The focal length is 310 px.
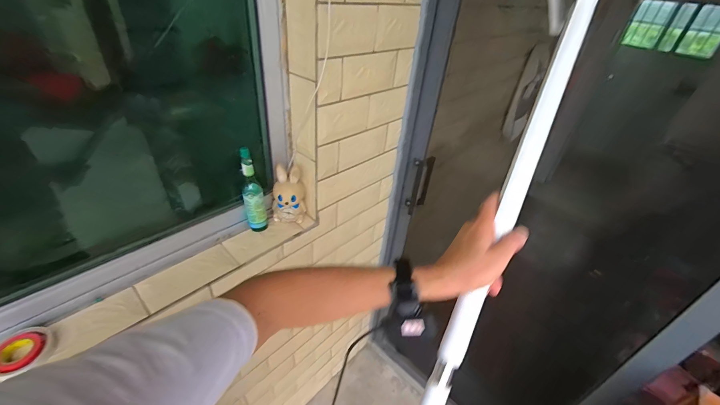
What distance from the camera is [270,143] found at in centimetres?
82.8

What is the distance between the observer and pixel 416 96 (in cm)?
95.9

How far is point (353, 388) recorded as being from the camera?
154.5cm

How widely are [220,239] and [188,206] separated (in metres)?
1.448

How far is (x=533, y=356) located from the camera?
1760 millimetres

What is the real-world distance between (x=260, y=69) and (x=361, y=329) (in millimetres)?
1327

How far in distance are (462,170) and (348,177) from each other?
84.4 centimetres

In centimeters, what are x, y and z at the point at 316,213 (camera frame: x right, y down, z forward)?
(-12.8, 3.3, 90.5)

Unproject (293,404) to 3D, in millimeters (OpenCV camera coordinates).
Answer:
(-297, 906, 1392)

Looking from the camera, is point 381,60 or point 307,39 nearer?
point 307,39

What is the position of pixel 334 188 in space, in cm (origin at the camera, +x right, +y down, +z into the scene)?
(-7.5, -4.1, 91.4)

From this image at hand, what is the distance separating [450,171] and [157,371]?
1499 mm

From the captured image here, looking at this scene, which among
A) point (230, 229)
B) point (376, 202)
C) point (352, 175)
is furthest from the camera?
point (376, 202)

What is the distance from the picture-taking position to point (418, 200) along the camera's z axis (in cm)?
113.1

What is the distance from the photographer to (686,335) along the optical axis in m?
0.707

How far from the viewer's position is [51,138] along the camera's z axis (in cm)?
84.9

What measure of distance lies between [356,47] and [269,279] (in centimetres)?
57.2

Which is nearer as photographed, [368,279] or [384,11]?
[368,279]

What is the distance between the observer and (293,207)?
2.904 ft

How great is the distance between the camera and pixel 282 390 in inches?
49.26

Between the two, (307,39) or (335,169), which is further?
(335,169)

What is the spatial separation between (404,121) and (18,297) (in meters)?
0.988

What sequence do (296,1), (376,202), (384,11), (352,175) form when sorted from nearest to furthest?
(296,1) < (384,11) < (352,175) < (376,202)
